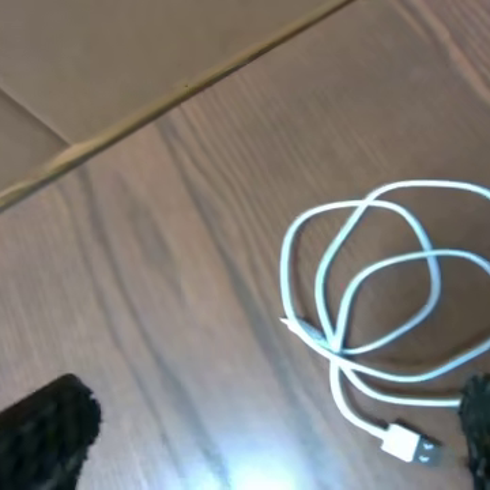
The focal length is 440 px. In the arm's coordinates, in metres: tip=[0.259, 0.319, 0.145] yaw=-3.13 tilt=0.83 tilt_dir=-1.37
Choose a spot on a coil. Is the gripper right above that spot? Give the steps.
Coil: at (432, 294)
Going straight down, the gripper lands at: (333, 407)
Offset right in the picture: about 0.056 m
Offset up in the picture: about 0.059 m
Picture right, in the arm's axes = (cos(yaw), sin(yaw)) = (cos(-3.13), sin(-3.13)) = (-1.000, -0.012)
Picture up, in the arm's axes = (-sin(yaw), cos(yaw)) = (0.012, -1.000)
Move = offset right * picture right + offset up * picture up = 0.056 * (-1.000, -0.012) + 0.059 * (0.012, -1.000) = (-0.055, -0.060) m
Target = tip + move = (0.259, 0.319) + (-0.055, -0.060) = (0.204, 0.259) m
Distance to move = sqrt((-0.055)^2 + (-0.060)^2) = 0.081 m
Lined up (within 0.02 m)? 0.081 >= 0.02, so no
